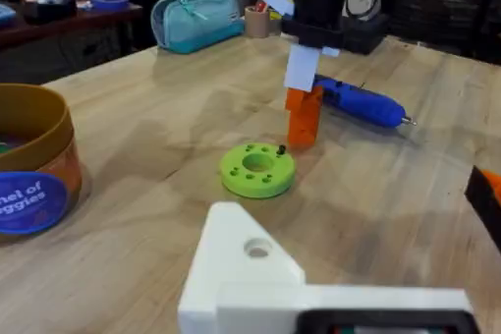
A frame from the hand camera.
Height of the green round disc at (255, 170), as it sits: 0.9 inches.
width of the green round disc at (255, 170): 3.3 inches.
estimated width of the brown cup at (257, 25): 2.3 inches.
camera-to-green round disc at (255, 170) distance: 17.3 inches.
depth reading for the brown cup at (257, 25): 33.1 inches.
